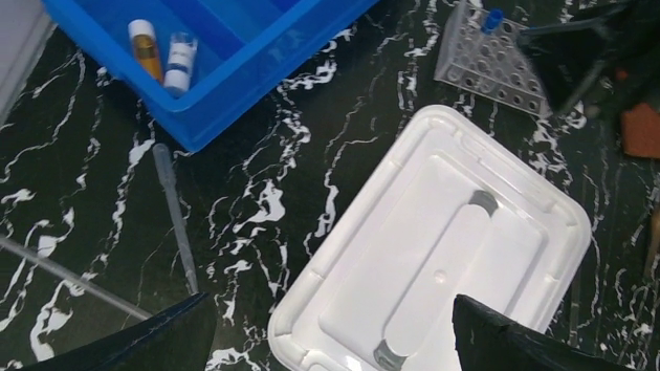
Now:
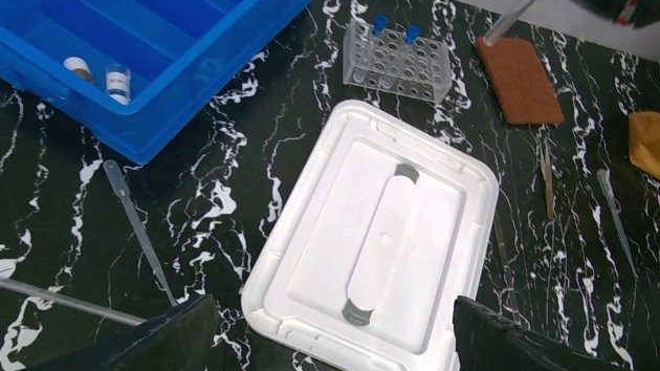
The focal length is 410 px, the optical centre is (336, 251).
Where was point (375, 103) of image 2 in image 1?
[467, 108]
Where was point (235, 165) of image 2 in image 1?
[291, 164]
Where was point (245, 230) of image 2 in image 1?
[289, 242]
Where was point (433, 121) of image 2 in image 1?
[531, 139]
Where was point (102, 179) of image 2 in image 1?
[150, 163]
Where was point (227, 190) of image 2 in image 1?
[278, 193]
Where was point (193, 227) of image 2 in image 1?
[234, 231]
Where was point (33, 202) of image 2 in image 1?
[80, 179]
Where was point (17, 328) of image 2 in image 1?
[49, 310]
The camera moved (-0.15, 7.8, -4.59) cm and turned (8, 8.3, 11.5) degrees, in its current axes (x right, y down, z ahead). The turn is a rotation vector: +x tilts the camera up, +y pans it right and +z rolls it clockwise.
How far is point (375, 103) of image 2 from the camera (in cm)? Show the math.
Match in image 1: (467, 108)
Lens distortion: small
Corrected for the turn = (467, 108) rotated by (-8, -8.3, -11.5) degrees = (377, 157)
Parallax in y = 157 - 103 = 54 px
Pixels from centre = 157 - 251 = -94 px
Depth = (focal length · move down - pixels from centre · move ahead) / parallax = (410 · 7.8 - (-94) · (-4.59)) / 54 = (3198 - 431.46) / 54 = 2766.54 / 54 = 51.2 cm
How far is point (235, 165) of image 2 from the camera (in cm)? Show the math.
Match in image 1: (291, 164)
Lens distortion: small
Corrected for the turn = (291, 164) rotated by (-8, -8.3, -11.5) degrees = (220, 237)
Parallax in y = 237 - 165 = 72 px
Pixels from centre = 237 - 251 = -14 px
Depth = (focal length · move down - pixels from centre · move ahead) / parallax = (410 · 7.8 - (-14) · (-4.59)) / 72 = (3198 - 64.26) / 72 = 3133.74 / 72 = 43.5 cm
